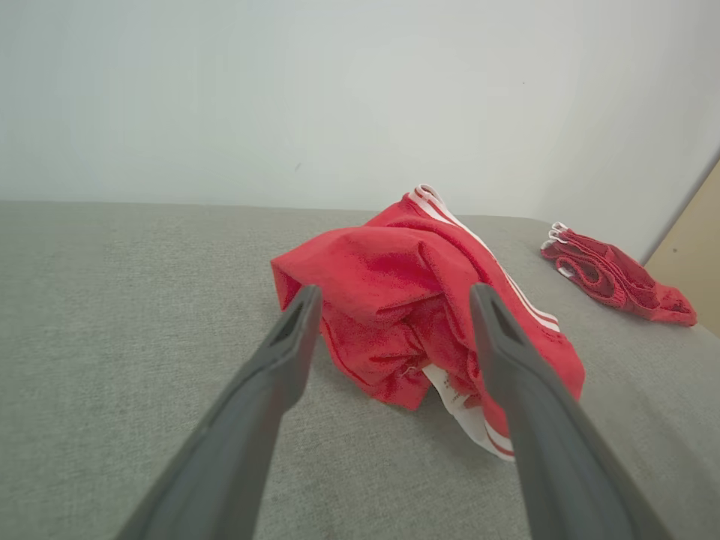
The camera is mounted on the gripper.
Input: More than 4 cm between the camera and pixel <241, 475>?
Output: yes
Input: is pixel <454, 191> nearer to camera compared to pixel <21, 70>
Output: no
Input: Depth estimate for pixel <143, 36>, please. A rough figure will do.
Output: 43 cm
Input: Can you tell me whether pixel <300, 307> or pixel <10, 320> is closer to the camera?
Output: pixel <300, 307>
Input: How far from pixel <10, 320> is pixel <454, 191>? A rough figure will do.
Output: 67 cm
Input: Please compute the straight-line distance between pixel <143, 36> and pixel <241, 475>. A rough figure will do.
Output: 53 cm
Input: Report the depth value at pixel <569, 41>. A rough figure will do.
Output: 64 cm
